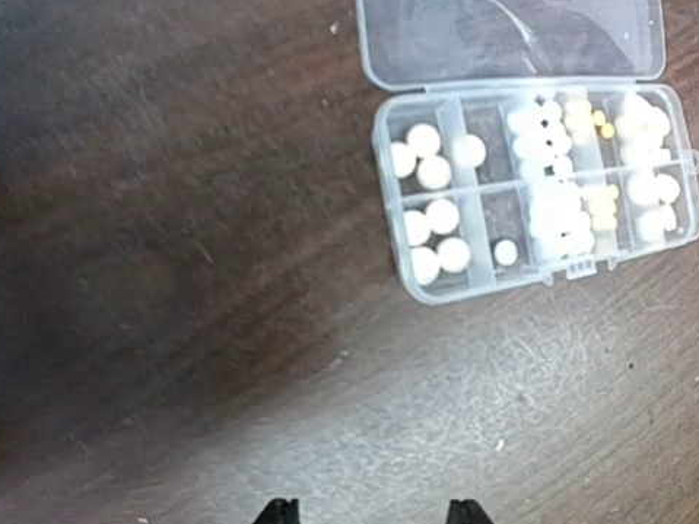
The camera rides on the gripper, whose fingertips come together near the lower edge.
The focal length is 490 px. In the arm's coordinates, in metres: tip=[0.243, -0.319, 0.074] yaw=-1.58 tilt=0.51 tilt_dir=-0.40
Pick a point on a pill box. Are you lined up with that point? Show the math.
Pill box: pixel (496, 9)
Where the gripper would land: (331, 434)
Gap right in the picture: about 0.062 m
Gap up in the picture: about 0.159 m
Picture right, in the arm's axes = (cos(yaw), sin(yaw)) = (cos(-1.58), sin(-1.58)) = (-0.009, -1.000)
Picture up, in the arm's axes = (-sin(yaw), cos(yaw)) = (1.000, -0.009)
Move = gap right * picture right + gap up * picture up = 0.062 * (-0.009, -1.000) + 0.159 * (1.000, -0.009) = (0.158, -0.063) m
Goal = tip + move = (0.243, -0.319) + (0.158, -0.063) = (0.401, -0.382) m
Distance to move = sqrt(0.158^2 + (-0.063)^2) = 0.170 m
Lined up (within 0.02 m)? 0.170 >= 0.02, so no
